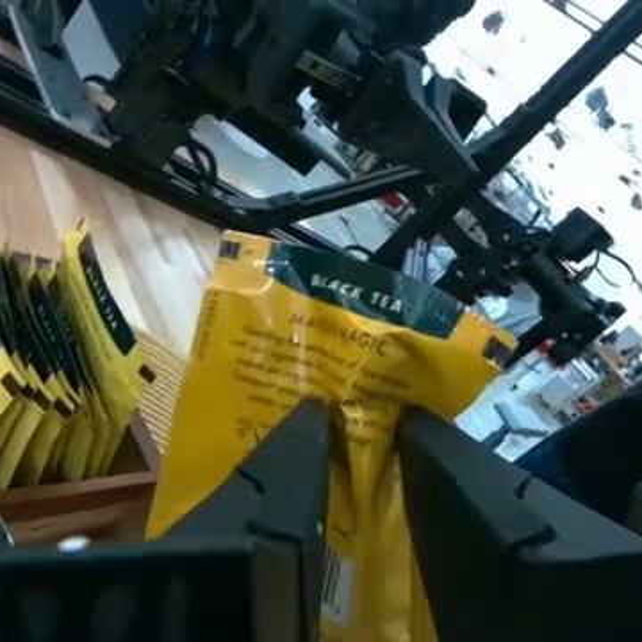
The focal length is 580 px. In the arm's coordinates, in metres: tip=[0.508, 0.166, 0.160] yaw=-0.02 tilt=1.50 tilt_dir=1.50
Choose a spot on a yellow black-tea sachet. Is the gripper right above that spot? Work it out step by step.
Yellow black-tea sachet: at (332, 386)
Where the gripper would land: (372, 427)
Error right in the image ≈ -0.012 m
Error up in the image ≈ -0.002 m
Image right, in the arm's axes = (cos(yaw), sin(yaw)) = (cos(-0.02), sin(-0.02)) = (1.000, -0.020)
Image up, in the arm's axes = (-sin(yaw), cos(yaw)) = (0.020, 1.000)
Move = error right * image right + error up * image up = -0.012 * (1.000, -0.020) + (-0.002) * (0.020, 1.000) = (-0.012, -0.002) m
New position = tip + move = (0.508, 0.166) + (-0.012, -0.002) = (0.496, 0.164) m
Distance to move = sqrt((-0.012)^2 + (-0.002)^2) = 0.012 m
Lined up (within 0.02 m)? 0.012 < 0.02, so yes
